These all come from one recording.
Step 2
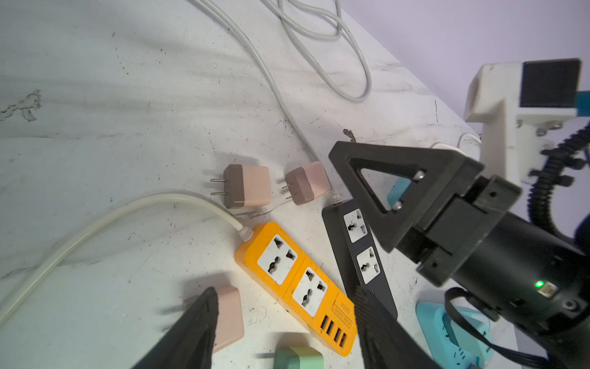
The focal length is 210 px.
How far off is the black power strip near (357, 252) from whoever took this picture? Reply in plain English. Depth: 264 mm.
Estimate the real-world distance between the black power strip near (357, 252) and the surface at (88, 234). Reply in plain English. I'd say 268 mm.
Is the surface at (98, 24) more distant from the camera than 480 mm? No.
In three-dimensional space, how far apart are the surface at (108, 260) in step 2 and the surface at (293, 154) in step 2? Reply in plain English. The distance is about 214 mm.
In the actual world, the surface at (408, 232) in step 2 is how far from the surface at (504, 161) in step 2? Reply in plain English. approx 72 mm
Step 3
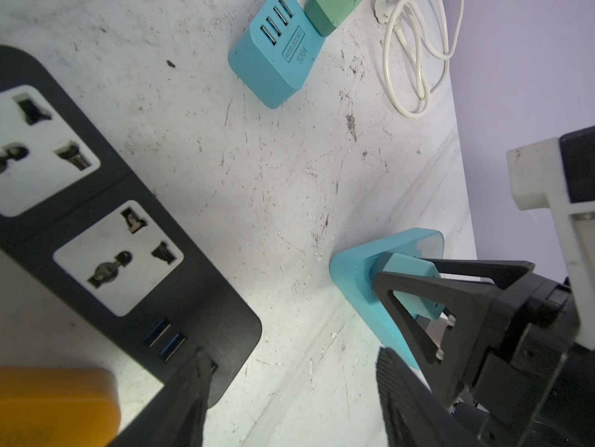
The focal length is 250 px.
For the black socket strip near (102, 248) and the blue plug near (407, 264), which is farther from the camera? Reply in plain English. The blue plug is further away.
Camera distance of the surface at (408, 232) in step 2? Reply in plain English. Its depth is about 145 mm.
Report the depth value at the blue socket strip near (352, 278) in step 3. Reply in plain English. Depth: 204 mm.
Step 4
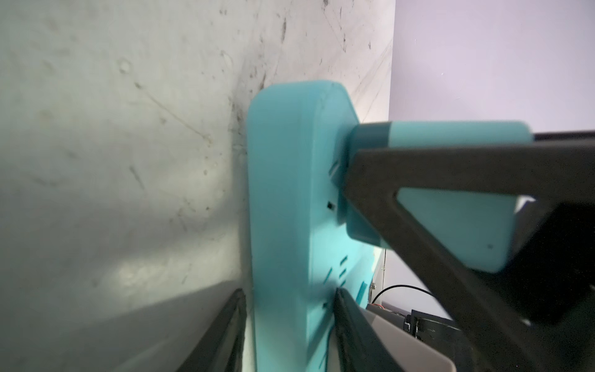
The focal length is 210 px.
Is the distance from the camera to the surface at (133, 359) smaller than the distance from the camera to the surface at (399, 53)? Yes.
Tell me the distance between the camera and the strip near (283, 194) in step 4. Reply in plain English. Depth: 72 mm.
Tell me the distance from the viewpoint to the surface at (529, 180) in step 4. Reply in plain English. Its depth is about 43 mm.
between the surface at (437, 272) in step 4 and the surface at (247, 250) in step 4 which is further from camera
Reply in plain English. The more distant is the surface at (247, 250) in step 4.
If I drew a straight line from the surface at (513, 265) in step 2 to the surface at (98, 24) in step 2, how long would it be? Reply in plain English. My estimate is 376 mm.
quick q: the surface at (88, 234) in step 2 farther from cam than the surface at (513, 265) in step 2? Yes.
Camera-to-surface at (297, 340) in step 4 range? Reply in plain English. Roughly 84 mm.
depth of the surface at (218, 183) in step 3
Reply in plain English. I'd estimate 168 mm.
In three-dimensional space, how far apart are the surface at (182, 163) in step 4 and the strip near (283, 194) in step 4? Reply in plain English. They're about 34 mm apart.
